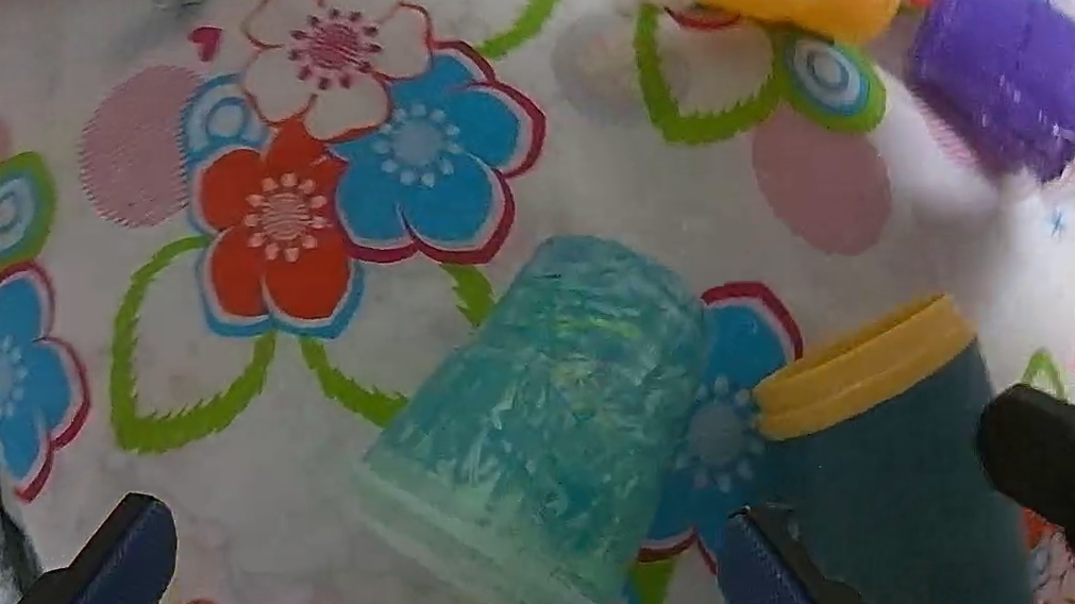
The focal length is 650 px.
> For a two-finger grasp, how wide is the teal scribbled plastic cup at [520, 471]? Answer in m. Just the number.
0.053
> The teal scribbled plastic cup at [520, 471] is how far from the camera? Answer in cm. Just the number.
11.7
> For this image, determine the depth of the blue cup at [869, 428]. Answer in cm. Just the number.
12.4
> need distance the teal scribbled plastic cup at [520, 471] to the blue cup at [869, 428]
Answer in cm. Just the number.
8.3
